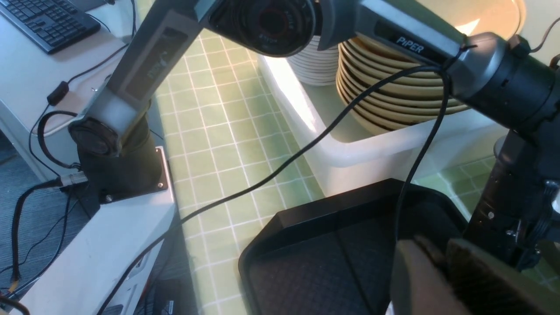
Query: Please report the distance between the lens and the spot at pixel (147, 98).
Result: 41.0 centimetres
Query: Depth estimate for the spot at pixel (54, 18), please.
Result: 108.9 centimetres
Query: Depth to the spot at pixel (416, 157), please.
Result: 51.8 centimetres
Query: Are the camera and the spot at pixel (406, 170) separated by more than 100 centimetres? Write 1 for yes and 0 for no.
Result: 0
